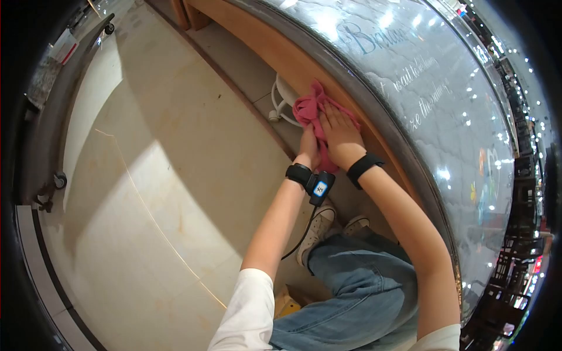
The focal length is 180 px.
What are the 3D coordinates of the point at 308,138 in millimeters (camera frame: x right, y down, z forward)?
(48, -103, 360)

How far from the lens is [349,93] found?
303mm

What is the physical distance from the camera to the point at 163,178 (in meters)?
0.595

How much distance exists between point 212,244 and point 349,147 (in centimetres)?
57.5

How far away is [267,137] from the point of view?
0.670 metres

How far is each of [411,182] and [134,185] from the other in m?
0.941

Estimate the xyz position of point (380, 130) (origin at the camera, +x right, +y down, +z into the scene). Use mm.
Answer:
(185, -113, 304)

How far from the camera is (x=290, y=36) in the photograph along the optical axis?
29.5cm

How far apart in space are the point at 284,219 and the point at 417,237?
224 millimetres

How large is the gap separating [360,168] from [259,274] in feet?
0.768

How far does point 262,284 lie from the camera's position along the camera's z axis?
0.785ft

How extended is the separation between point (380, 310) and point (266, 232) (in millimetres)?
242

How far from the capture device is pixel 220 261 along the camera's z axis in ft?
2.055

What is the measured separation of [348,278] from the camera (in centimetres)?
29.6

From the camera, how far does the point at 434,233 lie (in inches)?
7.72

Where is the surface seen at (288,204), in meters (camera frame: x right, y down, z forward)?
(0.006, 0.029, 0.322)

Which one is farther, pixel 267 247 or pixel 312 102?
pixel 312 102

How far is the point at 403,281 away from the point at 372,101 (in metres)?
0.320

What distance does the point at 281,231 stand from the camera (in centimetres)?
30.5

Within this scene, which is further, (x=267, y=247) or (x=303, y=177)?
(x=303, y=177)
